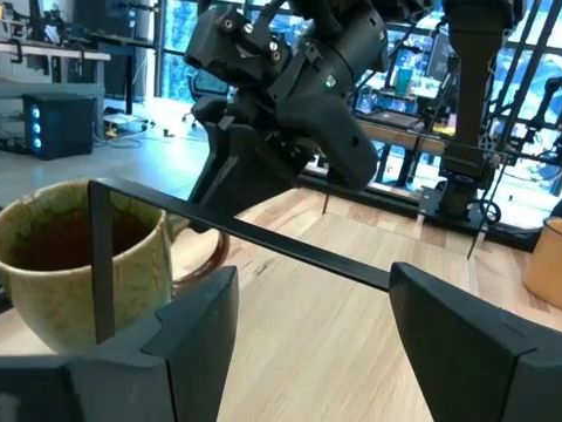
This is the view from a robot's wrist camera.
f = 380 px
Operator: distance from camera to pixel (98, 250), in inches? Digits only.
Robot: 6.2
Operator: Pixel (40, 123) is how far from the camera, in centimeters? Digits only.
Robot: 323.1
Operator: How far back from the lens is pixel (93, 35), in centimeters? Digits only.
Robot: 407.5
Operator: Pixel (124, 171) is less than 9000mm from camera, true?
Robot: Yes.
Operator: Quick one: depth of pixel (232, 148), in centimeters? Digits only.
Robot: 25.3
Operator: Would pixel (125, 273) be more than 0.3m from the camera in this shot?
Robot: No.
